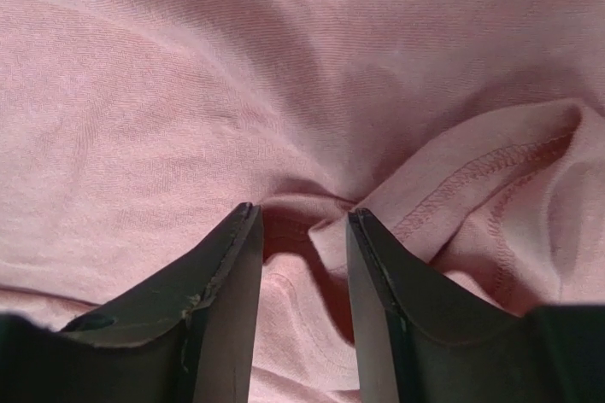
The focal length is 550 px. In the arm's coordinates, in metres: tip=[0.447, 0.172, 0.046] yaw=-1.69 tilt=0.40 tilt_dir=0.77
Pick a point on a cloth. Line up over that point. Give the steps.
Cloth: at (149, 36)
Spot straight below the gripper: (324, 161)
Offset right in the picture ≈ -0.051 m
Offset up in the picture ≈ 0.036 m
Picture right, in the arm's axes = (cos(yaw), sin(yaw)) = (cos(-1.69), sin(-1.69)) = (-0.119, -0.993)
Picture up, in the arm's axes = (-sin(yaw), cos(yaw)) = (0.993, -0.119)
Move = offset right × picture right + offset up × picture up = -0.051 × (-0.119, -0.993) + 0.036 × (0.993, -0.119) = (0.042, 0.046) m
New position = tip + move = (0.447, 0.172) + (0.042, 0.046) = (0.489, 0.218) m
Length of the move = √(0.042² + 0.046²) = 0.062 m
Lined up before moving (within 0.02 m)? 0.062 ≥ 0.02, so no
